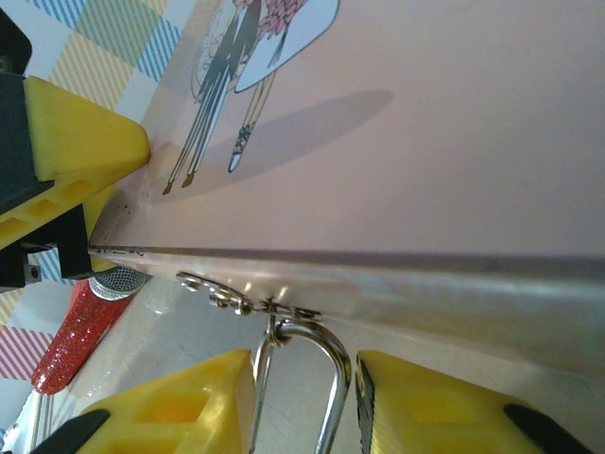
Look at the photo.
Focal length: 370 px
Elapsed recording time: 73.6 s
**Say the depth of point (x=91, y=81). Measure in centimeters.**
53.0 centimeters.

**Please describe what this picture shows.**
The picture shows yellow and black gripper parts around a pale, shiny box-like object with a printed illustration and a metal clasp holding a silver shackle, with a red glittery object with a mesh head and a patterned cloth at the left.

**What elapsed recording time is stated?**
73.6 s

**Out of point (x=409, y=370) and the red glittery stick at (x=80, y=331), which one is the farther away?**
The red glittery stick at (x=80, y=331).

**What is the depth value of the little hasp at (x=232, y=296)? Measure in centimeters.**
8.4 centimeters.

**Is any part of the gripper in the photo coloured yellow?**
Yes, it is.

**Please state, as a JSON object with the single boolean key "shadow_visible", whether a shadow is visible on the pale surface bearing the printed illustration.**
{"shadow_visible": true}

